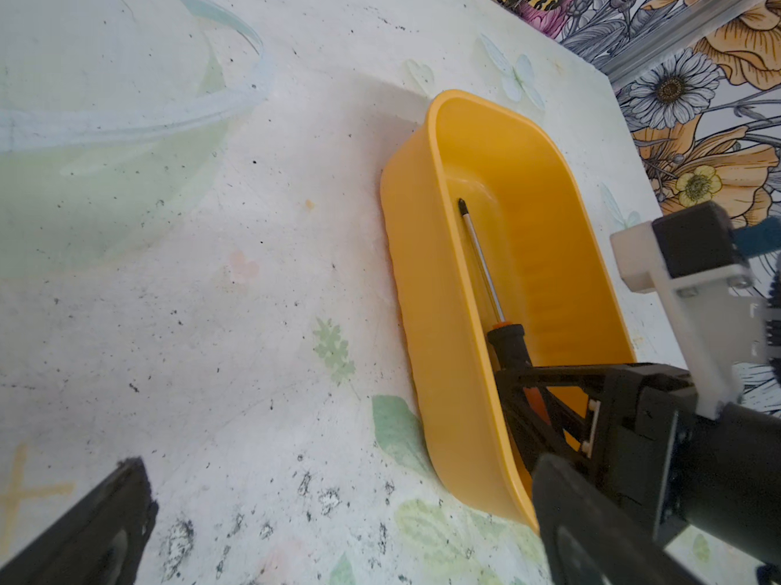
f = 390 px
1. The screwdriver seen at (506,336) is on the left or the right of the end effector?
right
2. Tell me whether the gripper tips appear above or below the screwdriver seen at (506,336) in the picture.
below
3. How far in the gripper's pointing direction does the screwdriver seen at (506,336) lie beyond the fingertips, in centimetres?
around 16.1 centimetres
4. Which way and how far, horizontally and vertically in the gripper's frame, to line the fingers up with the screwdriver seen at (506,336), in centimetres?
11.1 centimetres to the right, 7.9 centimetres down
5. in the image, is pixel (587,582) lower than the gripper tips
yes
